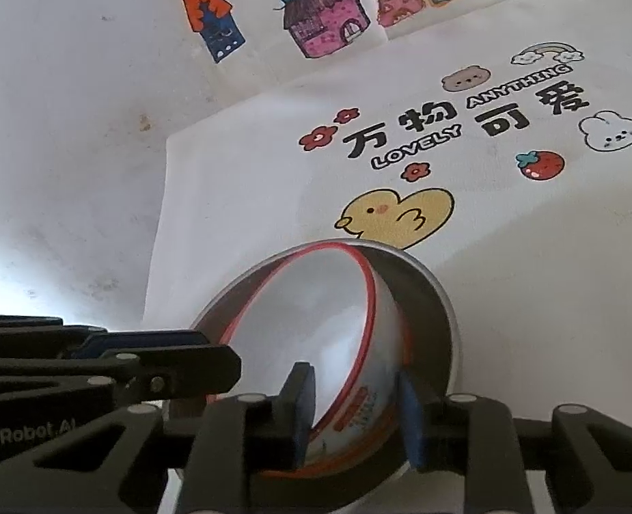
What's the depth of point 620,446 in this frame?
0.070m

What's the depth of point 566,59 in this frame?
0.335m

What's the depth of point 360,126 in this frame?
0.382m

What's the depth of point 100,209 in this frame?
0.577m

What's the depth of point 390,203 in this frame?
0.308m

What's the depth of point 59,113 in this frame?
0.487m

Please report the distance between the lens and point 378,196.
0.317m

